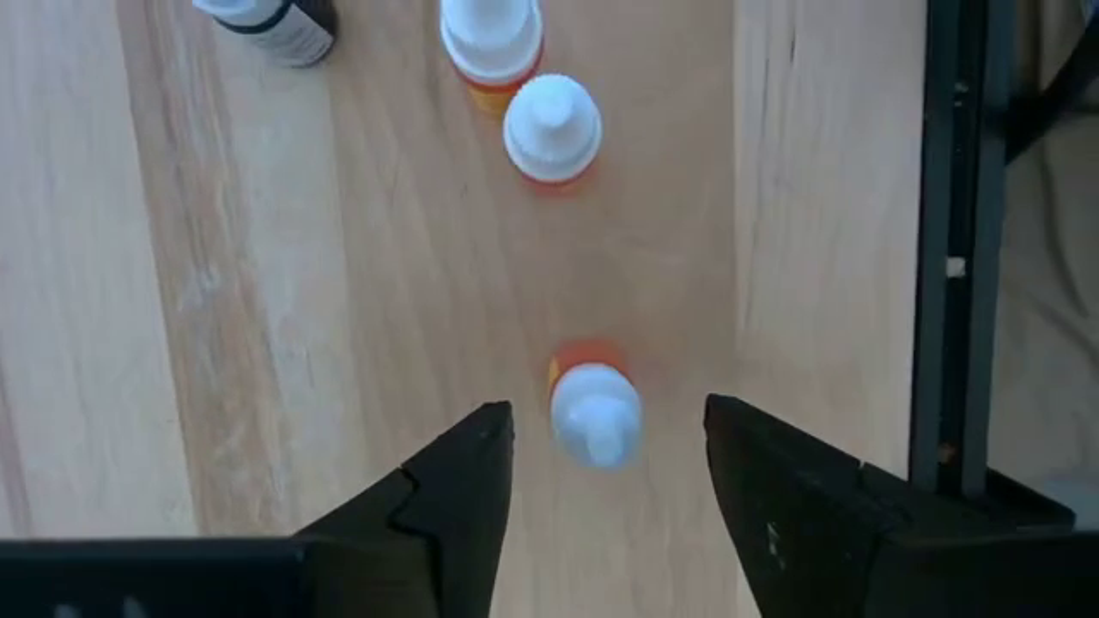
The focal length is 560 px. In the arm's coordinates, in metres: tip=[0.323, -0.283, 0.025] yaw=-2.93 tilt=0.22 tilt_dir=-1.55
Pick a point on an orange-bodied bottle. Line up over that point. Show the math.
Orange-bodied bottle: pixel (595, 409)
Going straight down, the gripper lands at: (605, 412)
Offset right in the picture ≈ -0.003 m
Offset up in the picture ≈ 0.005 m
Picture right, in the arm's axes = (cos(yaw), sin(yaw)) = (cos(-2.93), sin(-2.93)) = (-0.978, -0.210)
Picture up, in the arm's axes = (-sin(yaw), cos(yaw)) = (0.210, -0.978)
Move = offset right × picture right + offset up × picture up = -0.003 × (-0.978, -0.210) + 0.005 × (0.210, -0.978) = (0.004, -0.004) m
Target = tip + move = (0.323, -0.283) + (0.004, -0.004) = (0.327, -0.287) m
Length of the move = √(0.004² + (-0.004)²) = 0.006 m
Lined up before moving (within 0.02 m)? 0.006 < 0.02, so yes
